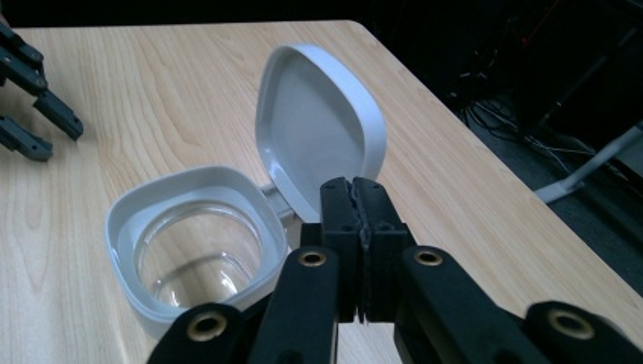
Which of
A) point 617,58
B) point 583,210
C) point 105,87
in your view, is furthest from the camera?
point 617,58

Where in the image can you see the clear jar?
[190, 251]

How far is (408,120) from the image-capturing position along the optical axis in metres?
0.43

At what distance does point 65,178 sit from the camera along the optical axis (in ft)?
0.87

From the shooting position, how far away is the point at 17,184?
9.95 inches

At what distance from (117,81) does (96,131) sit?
7.6 centimetres

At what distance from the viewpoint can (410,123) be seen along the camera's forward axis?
42.7 cm

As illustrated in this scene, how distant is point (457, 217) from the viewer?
1.125 feet

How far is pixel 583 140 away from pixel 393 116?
2.02 metres

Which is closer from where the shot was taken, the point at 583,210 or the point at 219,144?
the point at 219,144

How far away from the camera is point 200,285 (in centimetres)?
23.8

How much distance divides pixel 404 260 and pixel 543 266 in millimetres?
341

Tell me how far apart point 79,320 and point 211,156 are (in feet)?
0.53

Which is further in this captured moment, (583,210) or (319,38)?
(583,210)

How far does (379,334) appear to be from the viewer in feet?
0.81

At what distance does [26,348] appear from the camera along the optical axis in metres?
0.19

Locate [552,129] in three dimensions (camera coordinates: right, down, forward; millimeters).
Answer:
(1343, -301, 1895)

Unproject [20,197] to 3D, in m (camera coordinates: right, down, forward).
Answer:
(-0.226, 0.012, 0.247)
